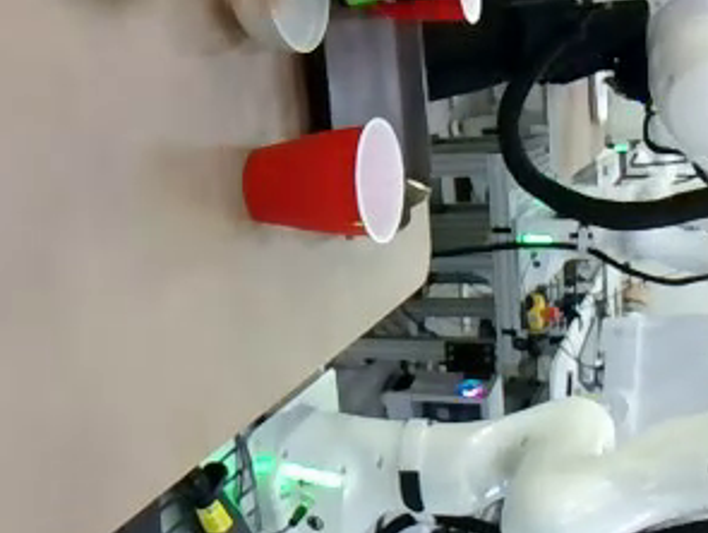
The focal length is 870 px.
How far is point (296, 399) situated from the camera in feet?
3.545

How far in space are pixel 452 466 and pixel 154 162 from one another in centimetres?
54.7

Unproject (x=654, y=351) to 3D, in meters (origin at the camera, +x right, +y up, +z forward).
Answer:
(0.854, -0.237, 2.370)

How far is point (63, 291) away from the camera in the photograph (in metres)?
0.493

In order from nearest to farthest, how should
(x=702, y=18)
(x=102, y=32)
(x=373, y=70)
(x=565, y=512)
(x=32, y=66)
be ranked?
(x=32, y=66) < (x=102, y=32) < (x=702, y=18) < (x=565, y=512) < (x=373, y=70)

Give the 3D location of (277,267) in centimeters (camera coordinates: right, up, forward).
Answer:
(-6.6, -0.1, 74.7)

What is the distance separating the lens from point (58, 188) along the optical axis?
487 millimetres

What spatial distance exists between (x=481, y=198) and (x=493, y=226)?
4.97 inches

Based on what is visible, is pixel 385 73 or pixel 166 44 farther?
pixel 385 73

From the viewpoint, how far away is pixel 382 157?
68.4cm

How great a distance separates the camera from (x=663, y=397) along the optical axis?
230.7 cm

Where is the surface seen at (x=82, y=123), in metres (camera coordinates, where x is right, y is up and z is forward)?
(-0.164, 0.088, 0.507)

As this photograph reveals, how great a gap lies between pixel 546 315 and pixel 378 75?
1888mm

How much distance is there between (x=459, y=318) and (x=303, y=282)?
237.1 cm

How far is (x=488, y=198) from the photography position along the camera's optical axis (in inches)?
98.75

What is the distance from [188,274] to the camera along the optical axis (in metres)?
0.616

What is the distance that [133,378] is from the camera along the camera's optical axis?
55.6 cm

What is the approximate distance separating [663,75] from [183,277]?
1.222 ft

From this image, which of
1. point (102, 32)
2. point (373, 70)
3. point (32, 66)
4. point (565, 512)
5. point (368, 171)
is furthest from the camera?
point (373, 70)

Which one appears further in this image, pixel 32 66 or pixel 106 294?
pixel 106 294

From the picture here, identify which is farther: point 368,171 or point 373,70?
point 373,70

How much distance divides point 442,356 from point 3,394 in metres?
2.675

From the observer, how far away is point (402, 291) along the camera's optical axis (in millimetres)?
1037
